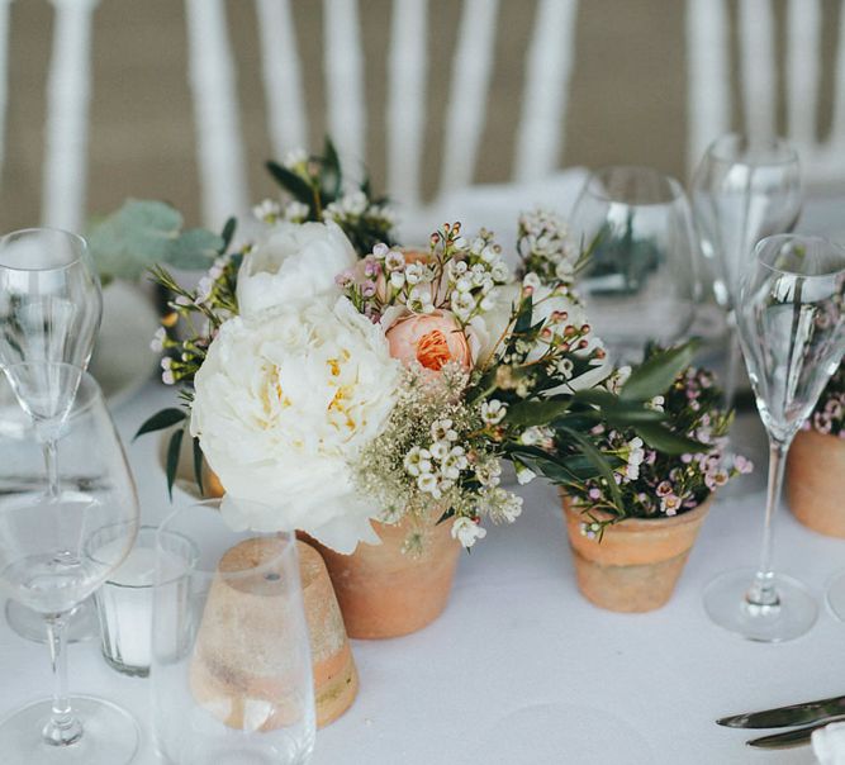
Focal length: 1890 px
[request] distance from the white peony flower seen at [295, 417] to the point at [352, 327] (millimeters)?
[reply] 58
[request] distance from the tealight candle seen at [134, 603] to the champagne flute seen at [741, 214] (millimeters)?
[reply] 474
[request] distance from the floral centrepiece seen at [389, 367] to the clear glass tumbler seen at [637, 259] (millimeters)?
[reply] 295
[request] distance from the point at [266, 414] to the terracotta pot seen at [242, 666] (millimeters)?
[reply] 139
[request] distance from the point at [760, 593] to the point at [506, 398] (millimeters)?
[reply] 216
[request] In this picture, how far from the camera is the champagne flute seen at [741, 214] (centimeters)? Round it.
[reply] 123
